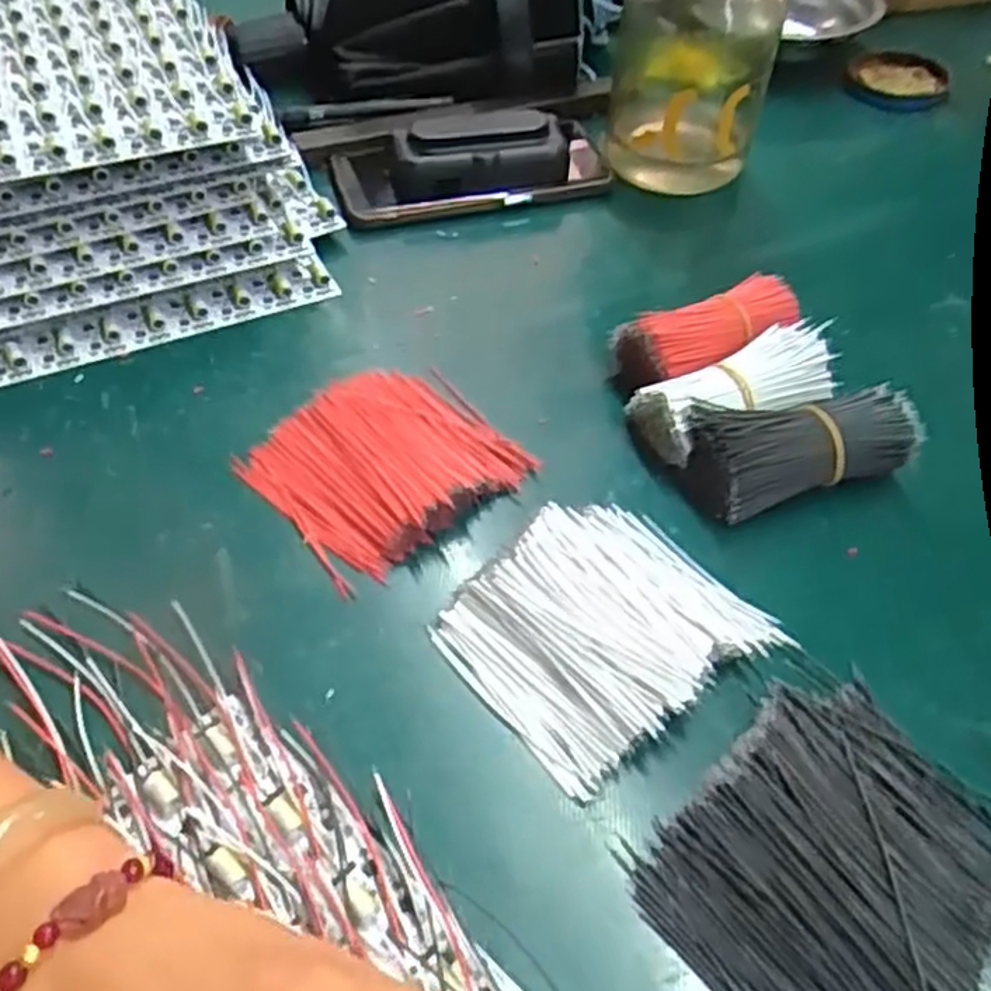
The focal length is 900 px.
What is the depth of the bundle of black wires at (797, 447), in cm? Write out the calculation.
Edges: (674, 475), (921, 442)
Physical size ≈ 10.6 cm
Apparent size = √((921 - 674)² + (475 - 442)²) = 249 px
Depth = focal length · physical size / apparent size = 900 · 10.6 / 249 = 38.3 cm
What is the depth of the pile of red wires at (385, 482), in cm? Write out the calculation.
Edges: (302, 541), (461, 400)
Physical size ≈ 9.3 cm
Apparent size = √((461 - 302)² + (541 - 400)²) = 213 px
Depth = focal length · physical size / apparent size = 900 · 9.3 / 213 = 39.3 cm
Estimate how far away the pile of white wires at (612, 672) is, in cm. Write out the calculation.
Edges: (505, 726), (690, 560)
Physical size ≈ 9.3 cm
Apparent size = √((690 - 505)² + (726 - 560)²) = 249 px
Depth = focal length · physical size / apparent size = 900 · 9.3 / 249 = 33.6 cm
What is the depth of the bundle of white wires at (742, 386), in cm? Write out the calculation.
Edges: (637, 439), (829, 349)
Physical size ≈ 9.5 cm
Apparent size = √((829 - 637)² + (439 - 349)²) = 212 px
Depth = focal length · physical size / apparent size = 900 · 9.5 / 212 = 40.3 cm
